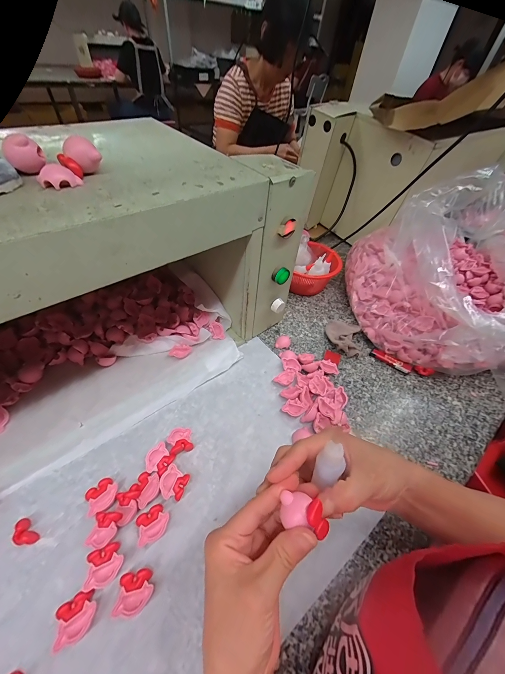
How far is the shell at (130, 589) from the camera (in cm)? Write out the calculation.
Edge pixels: (141, 568), (129, 617)
Physical size ≈ 5.2 cm
Size in pixels = √((141 - 129)² + (617 - 568)²) = 50 px
Focal length ≈ 260 px
Depth = focal length · physical size / size in pixels = 260 · 5.2 / 50 = 27.0 cm
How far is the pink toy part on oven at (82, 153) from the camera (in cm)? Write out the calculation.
Edge pixels: (62, 146), (100, 165)
Physical size ≈ 3.9 cm
Size in pixels = √((100 - 62)² + (165 - 146)²) = 42 px
Depth = focal length · physical size / size in pixels = 260 · 3.9 / 42 = 24.1 cm
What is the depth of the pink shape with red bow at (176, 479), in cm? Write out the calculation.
Edge pixels: (181, 472), (162, 496)
Physical size ≈ 4.0 cm
Size in pixels = √((181 - 162)² + (496 - 472)²) = 31 px
Depth = focal length · physical size / size in pixels = 260 · 4.0 / 31 = 33.5 cm
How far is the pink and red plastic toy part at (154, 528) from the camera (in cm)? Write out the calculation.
Edge pixels: (161, 504), (139, 546)
Physical size ≈ 5.7 cm
Size in pixels = √((161 - 139)² + (546 - 504)²) = 47 px
Depth = focal length · physical size / size in pixels = 260 · 5.7 / 47 = 31.5 cm
